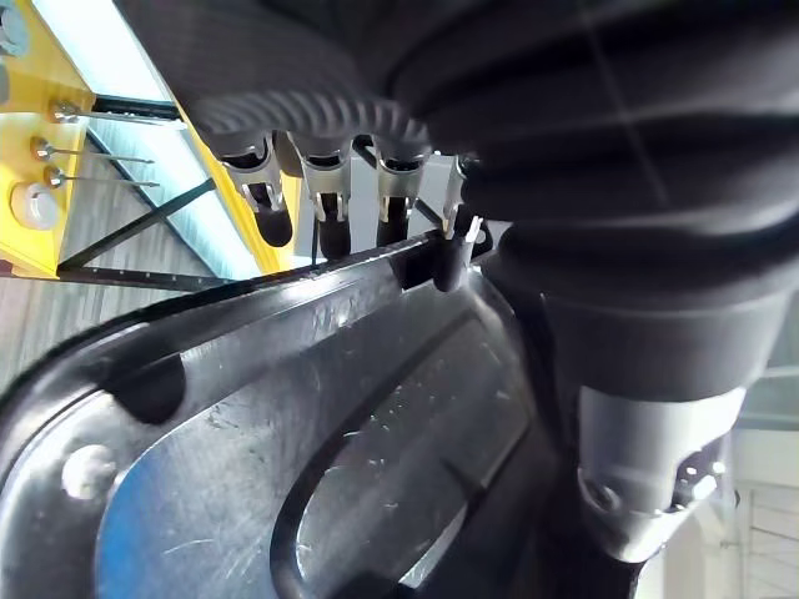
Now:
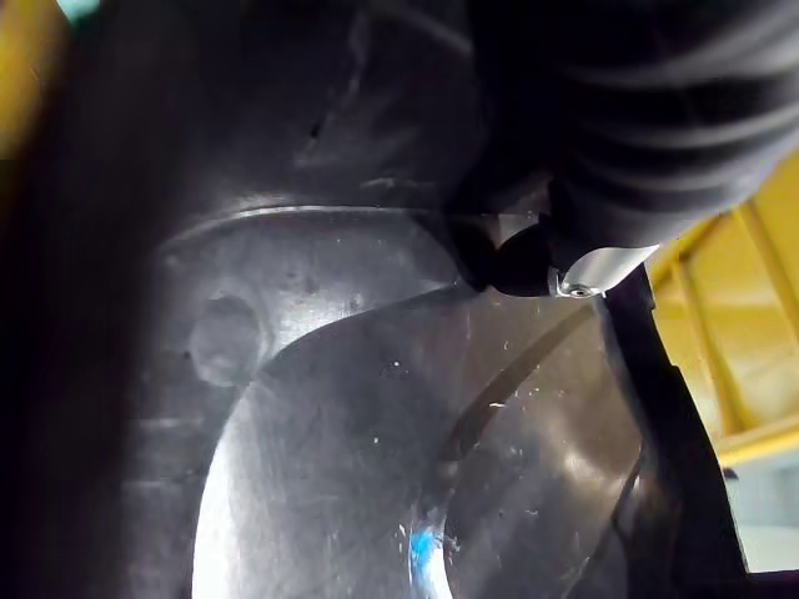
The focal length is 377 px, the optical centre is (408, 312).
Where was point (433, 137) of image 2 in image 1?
moved
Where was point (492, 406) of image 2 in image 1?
moved
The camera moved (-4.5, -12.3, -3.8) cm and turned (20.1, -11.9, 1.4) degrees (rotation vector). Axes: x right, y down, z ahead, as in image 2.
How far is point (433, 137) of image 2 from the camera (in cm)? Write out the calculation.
Match in image 1: it moved, so can't triangulate
Depth by eye ≈ 7.5 cm
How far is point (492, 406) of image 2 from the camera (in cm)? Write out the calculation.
Match in image 1: it moved, so can't triangulate
Depth by eye ≈ 10.2 cm
